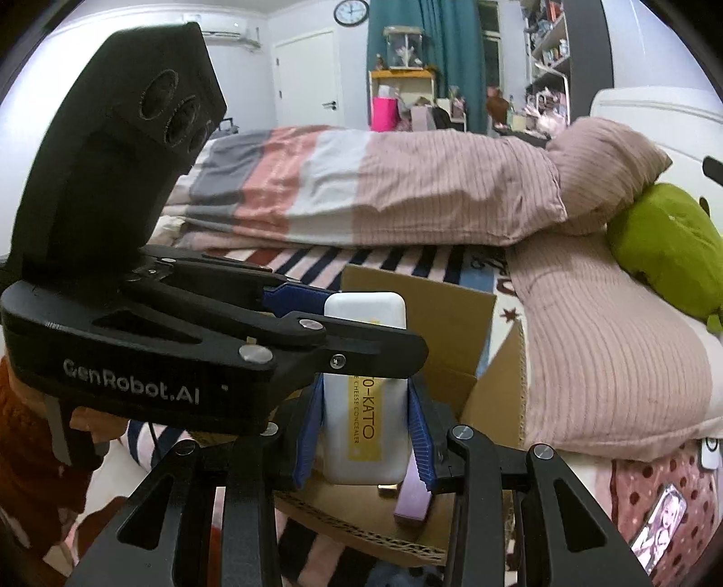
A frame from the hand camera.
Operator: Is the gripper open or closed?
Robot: Closed around a white item
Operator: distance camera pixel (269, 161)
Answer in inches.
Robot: 25.9 inches.
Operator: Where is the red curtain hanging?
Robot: The curtain is teal, not red, and it hangs at the back of the room.
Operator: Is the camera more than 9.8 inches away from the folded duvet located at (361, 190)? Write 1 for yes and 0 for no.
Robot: 1
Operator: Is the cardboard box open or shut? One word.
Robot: Open
